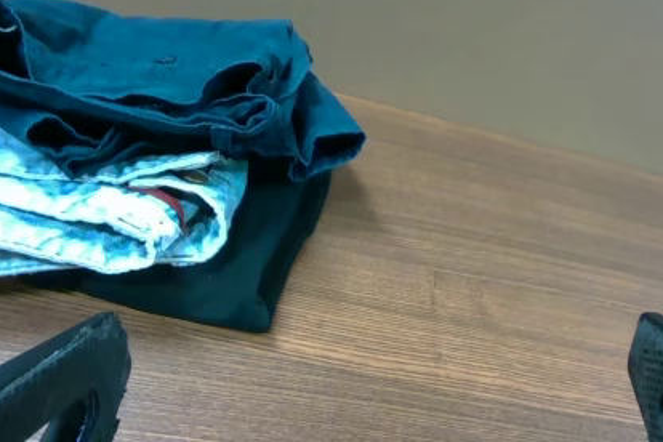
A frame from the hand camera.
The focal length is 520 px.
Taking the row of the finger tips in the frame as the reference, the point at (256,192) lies above it.
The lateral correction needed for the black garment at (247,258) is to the left.
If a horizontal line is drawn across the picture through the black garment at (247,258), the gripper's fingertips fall below it.
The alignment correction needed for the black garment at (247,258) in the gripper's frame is 3.1 inches left and 4.5 inches down.
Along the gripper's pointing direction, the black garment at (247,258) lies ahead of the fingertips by 6.9 inches.
